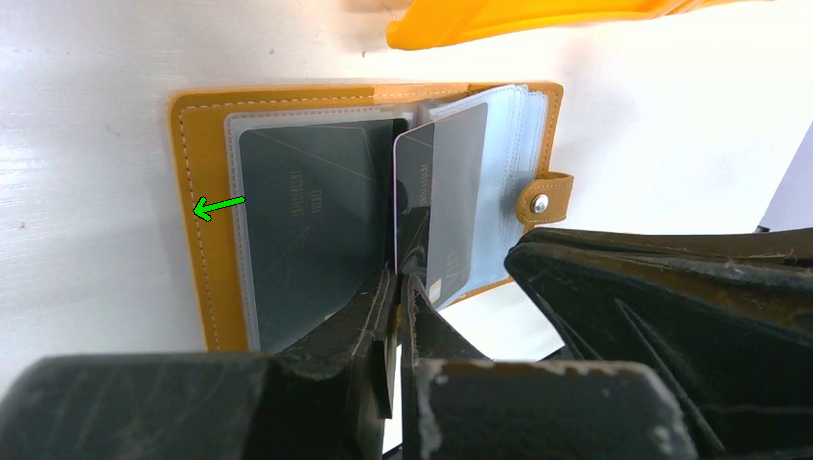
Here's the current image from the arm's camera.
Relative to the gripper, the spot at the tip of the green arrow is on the left.
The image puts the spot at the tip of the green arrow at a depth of 4 inches.
